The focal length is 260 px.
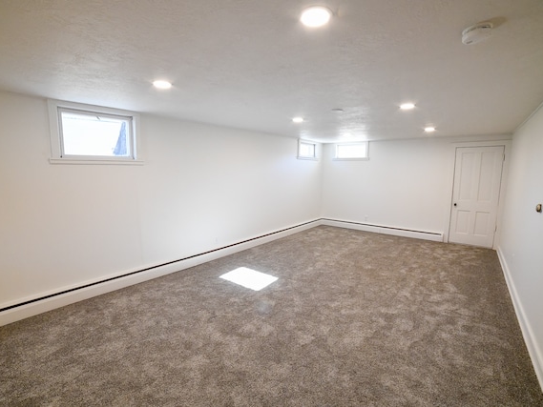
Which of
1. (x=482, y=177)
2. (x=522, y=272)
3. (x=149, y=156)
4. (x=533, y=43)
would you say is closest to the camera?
(x=533, y=43)

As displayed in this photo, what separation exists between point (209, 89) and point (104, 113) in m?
1.73

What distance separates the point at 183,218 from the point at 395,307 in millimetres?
3139

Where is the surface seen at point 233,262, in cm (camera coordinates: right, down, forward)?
(-63, 98, 432)

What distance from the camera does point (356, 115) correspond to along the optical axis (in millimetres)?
3400

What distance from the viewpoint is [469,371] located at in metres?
2.00

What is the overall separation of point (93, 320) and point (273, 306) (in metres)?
1.86

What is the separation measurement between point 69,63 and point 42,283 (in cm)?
239

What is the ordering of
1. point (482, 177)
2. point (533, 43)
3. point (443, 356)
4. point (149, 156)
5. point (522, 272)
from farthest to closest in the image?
point (482, 177)
point (149, 156)
point (522, 272)
point (443, 356)
point (533, 43)

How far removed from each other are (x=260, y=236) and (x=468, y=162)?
4509 mm

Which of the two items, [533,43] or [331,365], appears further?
[331,365]

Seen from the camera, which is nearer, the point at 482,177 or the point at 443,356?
the point at 443,356

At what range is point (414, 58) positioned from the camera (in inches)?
64.3

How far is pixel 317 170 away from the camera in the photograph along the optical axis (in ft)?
23.4

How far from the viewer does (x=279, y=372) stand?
199 cm

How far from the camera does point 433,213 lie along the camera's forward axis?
5.76 meters

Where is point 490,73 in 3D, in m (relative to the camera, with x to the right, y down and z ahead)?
(1.56, -0.92, 1.86)

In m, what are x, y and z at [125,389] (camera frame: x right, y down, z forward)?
(-1.03, 1.31, 1.84)

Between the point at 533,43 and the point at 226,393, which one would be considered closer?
the point at 533,43

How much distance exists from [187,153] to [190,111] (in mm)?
927

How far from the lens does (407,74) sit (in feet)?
6.26

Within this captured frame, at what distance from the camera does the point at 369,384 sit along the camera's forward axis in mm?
1884

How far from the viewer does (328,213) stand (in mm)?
7343
